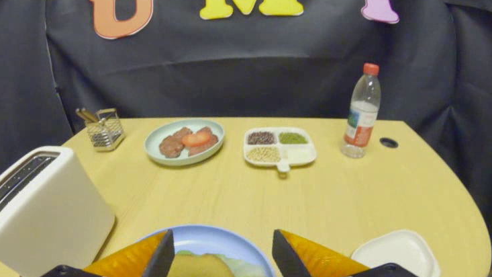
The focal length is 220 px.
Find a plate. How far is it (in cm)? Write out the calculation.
Pixel: (194, 124)
Opposite edges: (146, 151), (224, 133)
Size in the image = sqrt((224 - 146)**2 + (151 - 133)**2) = 80 px
Real size ~ 20.5 cm
Distance from the camera = focal length * real size / size in the image = 220 * 20.5 / 80 = 56.4 cm
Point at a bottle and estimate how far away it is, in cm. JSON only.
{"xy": [368, 89], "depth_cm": 35.9}
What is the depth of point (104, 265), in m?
0.082
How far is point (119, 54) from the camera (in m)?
0.706
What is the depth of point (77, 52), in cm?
68.1
